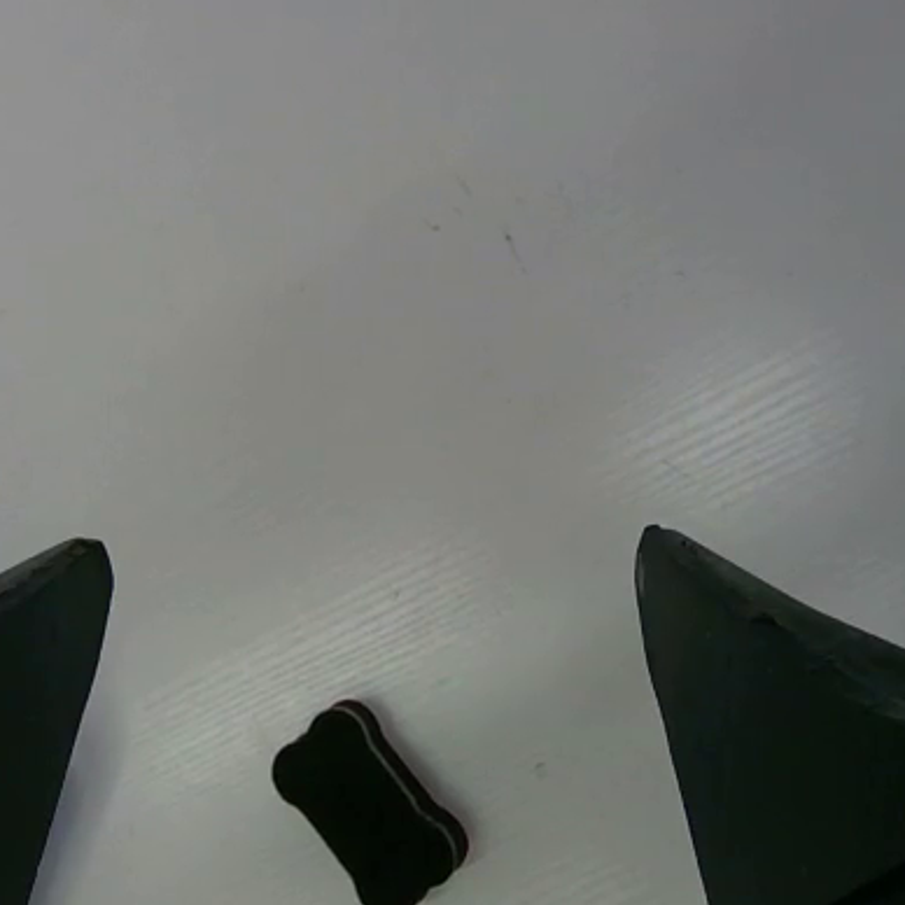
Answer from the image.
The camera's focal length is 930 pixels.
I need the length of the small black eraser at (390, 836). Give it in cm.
6.7 cm
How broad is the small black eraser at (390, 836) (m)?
0.038 m
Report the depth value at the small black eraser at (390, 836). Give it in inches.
12.3 in
